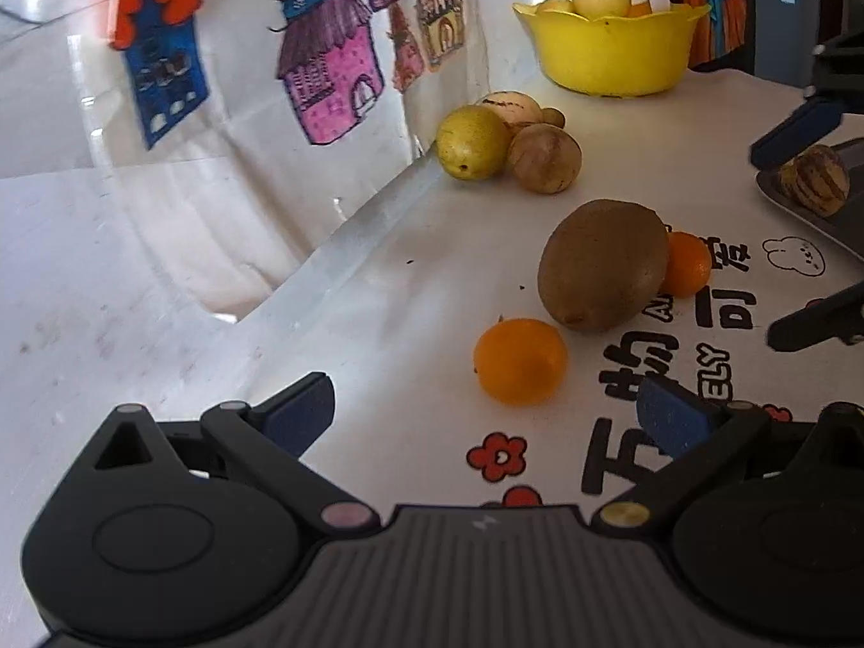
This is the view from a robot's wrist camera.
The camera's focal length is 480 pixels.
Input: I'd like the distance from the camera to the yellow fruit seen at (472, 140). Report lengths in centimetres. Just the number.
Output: 31.5
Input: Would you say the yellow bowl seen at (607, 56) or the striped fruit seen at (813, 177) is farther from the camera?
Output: yellow bowl
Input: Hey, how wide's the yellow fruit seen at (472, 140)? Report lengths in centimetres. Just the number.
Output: 5.0
